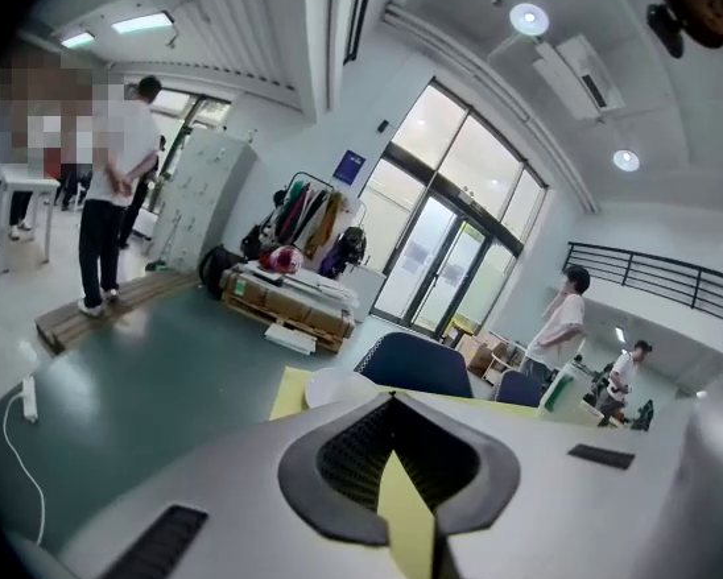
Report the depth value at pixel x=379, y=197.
301.1 cm or so.
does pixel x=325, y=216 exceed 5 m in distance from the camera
Nope
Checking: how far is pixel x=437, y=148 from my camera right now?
I'd say 287.4 cm.
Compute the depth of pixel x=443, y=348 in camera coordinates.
That's 51.4 cm.
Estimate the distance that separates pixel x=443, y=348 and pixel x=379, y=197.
298.6 cm or so.
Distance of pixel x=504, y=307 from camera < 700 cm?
Yep
